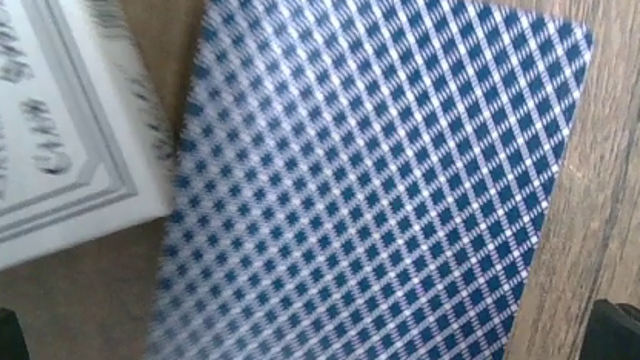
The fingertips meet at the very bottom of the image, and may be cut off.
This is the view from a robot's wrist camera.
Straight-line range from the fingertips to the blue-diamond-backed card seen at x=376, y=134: 3.9 centimetres.
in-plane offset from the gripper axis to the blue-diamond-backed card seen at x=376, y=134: 1.3 centimetres to the right / 2.2 centimetres up.
